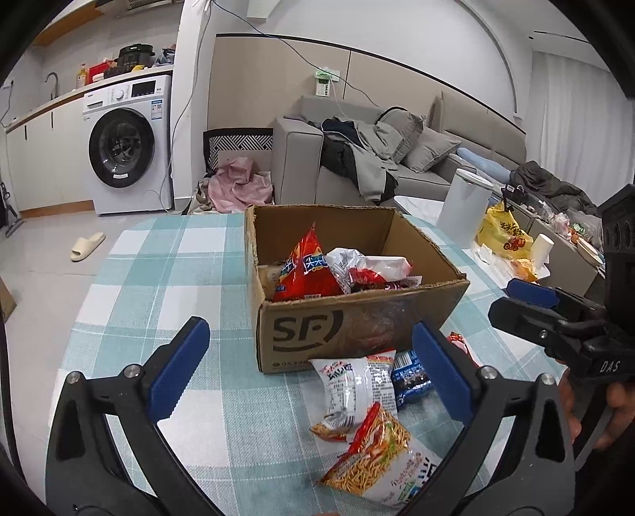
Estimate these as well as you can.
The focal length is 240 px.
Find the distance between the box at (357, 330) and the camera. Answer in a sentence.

The box at (357, 330) is at a depth of 0.194 meters.

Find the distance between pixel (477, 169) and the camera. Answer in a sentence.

Pixel (477, 169) is at a depth of 1.620 meters.

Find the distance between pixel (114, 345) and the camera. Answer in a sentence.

Pixel (114, 345) is at a depth of 0.195 meters.

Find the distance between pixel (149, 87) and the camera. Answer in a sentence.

Pixel (149, 87) is at a depth of 0.910 meters.

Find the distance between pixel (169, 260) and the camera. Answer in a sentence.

Pixel (169, 260) is at a depth of 0.336 meters.

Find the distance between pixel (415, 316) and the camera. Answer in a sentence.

Pixel (415, 316) is at a depth of 0.205 meters.

